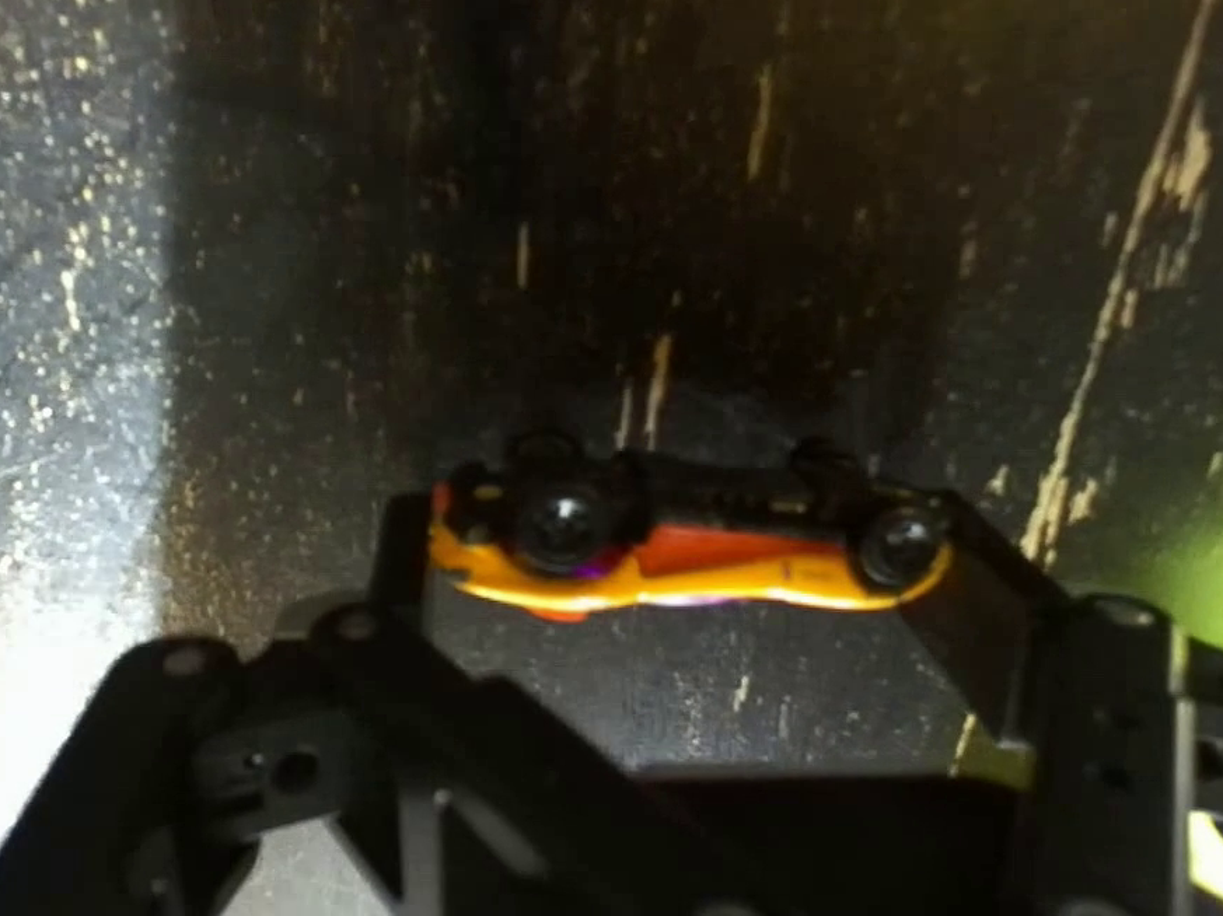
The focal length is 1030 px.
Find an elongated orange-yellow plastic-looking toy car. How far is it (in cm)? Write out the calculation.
Position in the image: (579, 535)
Edges: (433, 521), (949, 544)
Size in pixels = sqrt((949 - 433)^2 + (544 - 521)^2) = 517 px
Actual size ≈ 7.1 cm
Depth = focal length * actual size / size in pixels = 1030 * 7.1 / 517 = 14.1 cm
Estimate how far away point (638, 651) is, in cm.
18.7
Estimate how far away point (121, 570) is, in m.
0.17
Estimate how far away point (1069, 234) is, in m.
0.16
